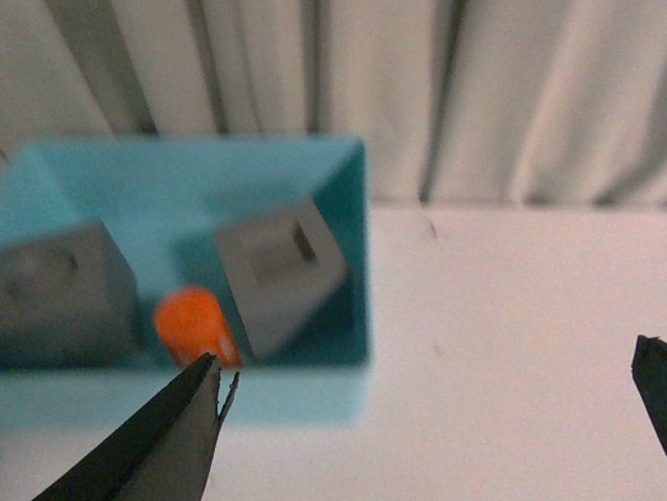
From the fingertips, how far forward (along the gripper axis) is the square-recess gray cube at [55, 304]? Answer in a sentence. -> Along the tool axis, the square-recess gray cube at [55, 304] sits beyond the tool tip by 22.2 centimeters.
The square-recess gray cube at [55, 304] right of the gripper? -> No
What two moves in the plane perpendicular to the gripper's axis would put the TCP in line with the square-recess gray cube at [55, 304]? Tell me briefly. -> Move 23.6 centimeters to the left and 15.5 centimeters down.
